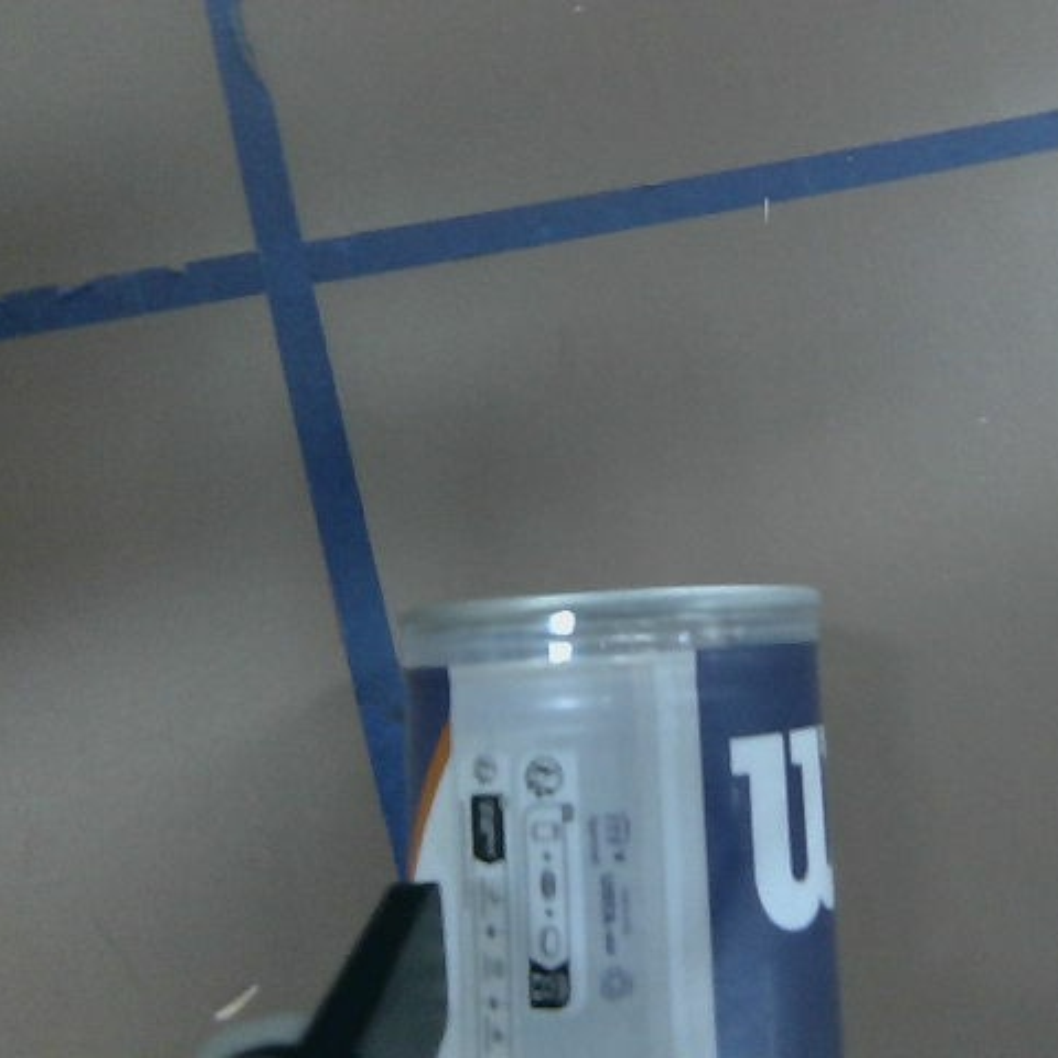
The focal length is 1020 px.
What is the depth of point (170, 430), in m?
0.216
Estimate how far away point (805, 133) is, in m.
0.245
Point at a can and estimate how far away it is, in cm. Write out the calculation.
Position in the image: (616, 748)
Endpoints: (411, 836), (825, 819)
Apparent size = √((825 − 411)² + (836 − 819)²) = 414 px
Physical size ≈ 6.6 cm
Depth = focal length × physical size / apparent size = 1020 × 6.6 / 414 = 16.3 cm
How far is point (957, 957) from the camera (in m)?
0.228
